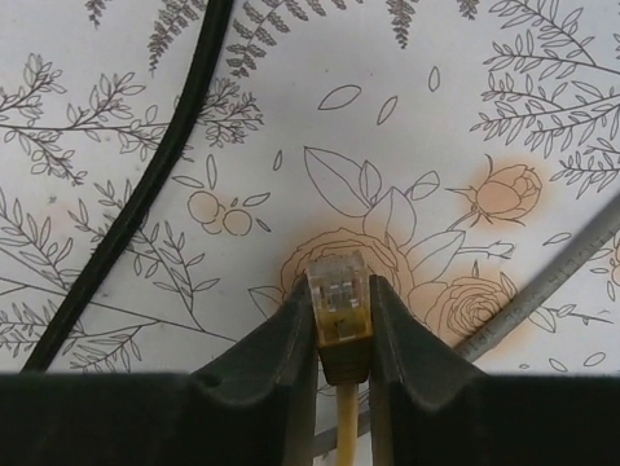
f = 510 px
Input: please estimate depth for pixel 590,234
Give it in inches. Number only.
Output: 5.7
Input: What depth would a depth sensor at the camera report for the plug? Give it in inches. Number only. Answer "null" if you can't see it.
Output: 4.6
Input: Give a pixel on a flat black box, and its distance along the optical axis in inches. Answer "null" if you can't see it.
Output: null
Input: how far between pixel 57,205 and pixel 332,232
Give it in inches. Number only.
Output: 3.1
